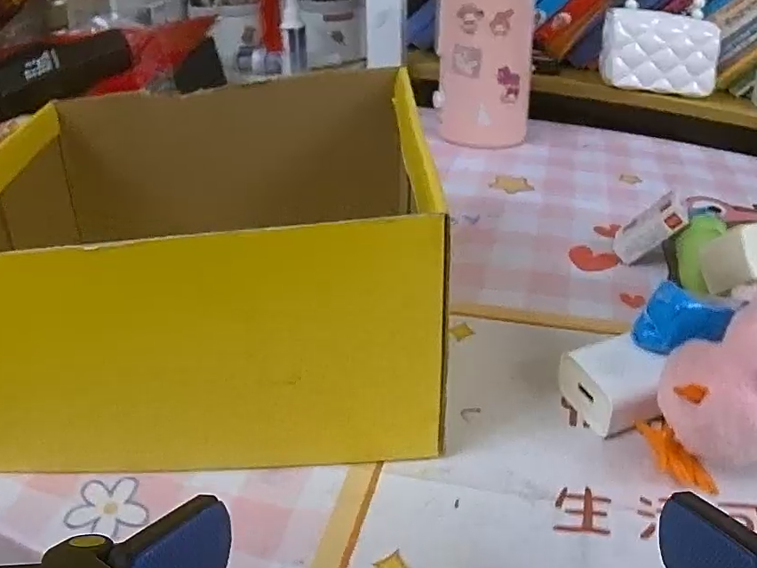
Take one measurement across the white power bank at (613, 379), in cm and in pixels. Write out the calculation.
Real span ≈ 4.4 cm
Edges: (601, 341), (629, 428)
Span in the image = √((629 − 601)² + (428 − 341)²) = 91 px
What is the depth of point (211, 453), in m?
0.270
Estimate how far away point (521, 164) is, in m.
0.564
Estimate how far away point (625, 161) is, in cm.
58.2
